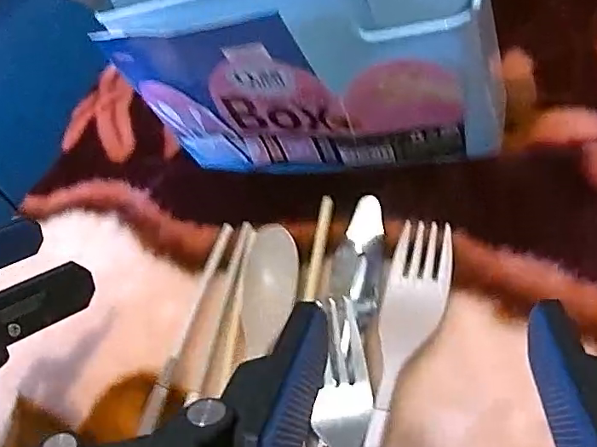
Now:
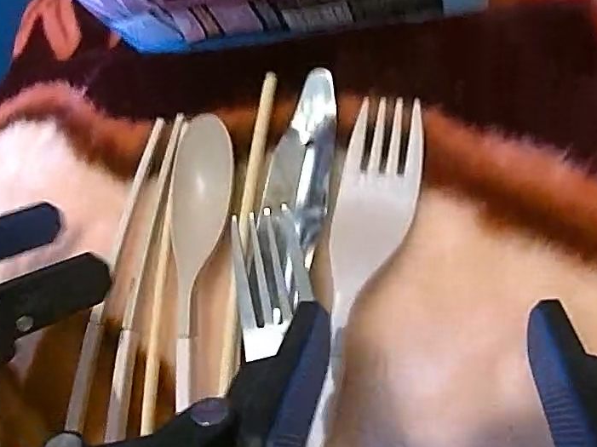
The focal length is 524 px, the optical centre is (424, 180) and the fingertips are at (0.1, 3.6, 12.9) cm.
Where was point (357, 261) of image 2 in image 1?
[400, 342]
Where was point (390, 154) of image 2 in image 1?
[426, 263]
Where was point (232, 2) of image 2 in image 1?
[299, 136]
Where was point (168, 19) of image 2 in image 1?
[240, 143]
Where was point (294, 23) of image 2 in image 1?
[347, 158]
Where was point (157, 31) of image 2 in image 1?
[225, 152]
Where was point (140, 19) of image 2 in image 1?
[212, 139]
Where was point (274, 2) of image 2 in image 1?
[333, 140]
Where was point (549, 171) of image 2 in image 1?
[547, 277]
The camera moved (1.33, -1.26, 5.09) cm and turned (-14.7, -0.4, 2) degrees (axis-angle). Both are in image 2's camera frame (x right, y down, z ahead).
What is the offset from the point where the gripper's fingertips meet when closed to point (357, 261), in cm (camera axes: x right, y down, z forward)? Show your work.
Match in image 1: (400, 342)
Lens distortion: too large to triangulate
Depth ≈ 15.0 cm
Right of the camera = (x - centre x) × depth / focal length = (357 - 424) × 15.0 / 524 = -1.9 cm
Down from the camera = (y - centre y) × depth / focal length = (261 - 180) × 15.0 / 524 = 2.3 cm
Offset = (right, down, depth) - fingertips = (-1.9, 2.3, 15.0) - (0.1, 3.6, 12.9) = (-2.0, -1.3, 2.1) cm
Between the fingers? no
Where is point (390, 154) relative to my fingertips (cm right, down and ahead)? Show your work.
Match in image 1: (426, 263)
Lens distortion: small
Without the rotation = (426, 263) rotated by (14.7, 0.4, -2) degrees = (430, 128)
Parallax in x = 430 - 390 = 40 px
Pixels from centre = 430 - 424 = 6 px
Depth = (focal length × move right - pixels from centre × move ahead) / parallax = (524 × 1.33 - 6 × 5.09) / 40 = (696.92 - 30.54) / 40 = 666.38 / 40 = 16.7 cm
Right of the camera = (x - centre x) × depth / focal length = (390 - 424) × 16.7 / 524 = -1.1 cm
Down from the camera = (y - centre y) × depth / focal length = (154 - 180) × 16.7 / 524 = -0.8 cm
Offset = (right, down, depth) - fingertips = (-1.1, -0.8, 16.7) - (0.1, 3.6, 12.9) = (-1.2, -4.4, 3.8) cm
Between the fingers? no
